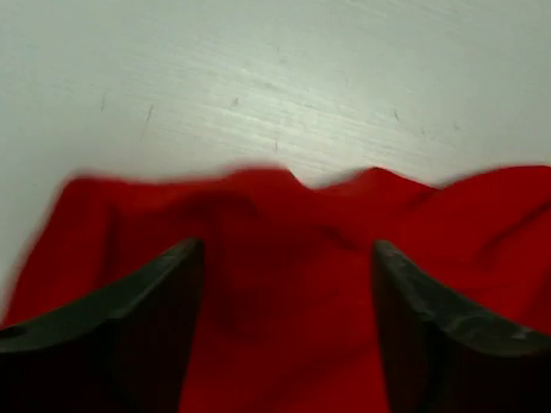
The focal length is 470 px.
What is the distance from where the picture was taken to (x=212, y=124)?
0.263 metres

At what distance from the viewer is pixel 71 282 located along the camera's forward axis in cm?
25.1

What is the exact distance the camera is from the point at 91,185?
257 millimetres

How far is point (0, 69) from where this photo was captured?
0.255 m

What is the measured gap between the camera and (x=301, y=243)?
25.6 cm

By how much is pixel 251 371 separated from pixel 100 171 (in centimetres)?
13.8

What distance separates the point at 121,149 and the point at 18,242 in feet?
0.248

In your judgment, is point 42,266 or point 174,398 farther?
point 42,266

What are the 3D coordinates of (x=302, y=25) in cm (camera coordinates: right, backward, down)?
(1.6, -26.3, -10.3)

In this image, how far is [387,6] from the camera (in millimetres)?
265

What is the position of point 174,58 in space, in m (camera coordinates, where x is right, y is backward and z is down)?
(-0.056, -0.260, -0.082)

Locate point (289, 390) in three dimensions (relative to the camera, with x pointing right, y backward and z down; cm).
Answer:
(0.8, -26.2, 10.3)

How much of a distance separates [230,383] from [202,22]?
0.658 ft

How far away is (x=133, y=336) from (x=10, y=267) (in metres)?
0.207

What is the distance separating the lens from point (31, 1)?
254 mm

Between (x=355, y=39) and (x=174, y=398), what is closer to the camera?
(x=174, y=398)

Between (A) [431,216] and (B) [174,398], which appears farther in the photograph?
(A) [431,216]

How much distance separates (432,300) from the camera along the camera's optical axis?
9.2cm

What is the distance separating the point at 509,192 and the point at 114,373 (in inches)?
10.00

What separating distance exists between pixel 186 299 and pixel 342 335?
0.521 feet

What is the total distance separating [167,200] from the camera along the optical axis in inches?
10.00
